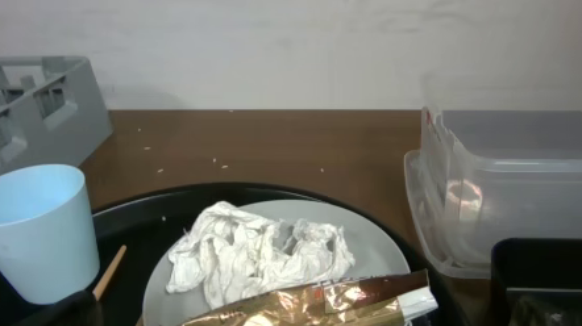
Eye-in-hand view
[request] If y coordinates were measured upward from the bottom edge of the photo, which of the brown wrapper or the cup would have the larger y?
[reply] the cup
[request] In the camera image, is it false that the cup isn't on the brown wrapper's right?
[reply] no
[request] From the wrist camera's view, which side of the cup faces away from the gripper: left or right?
[reply] left
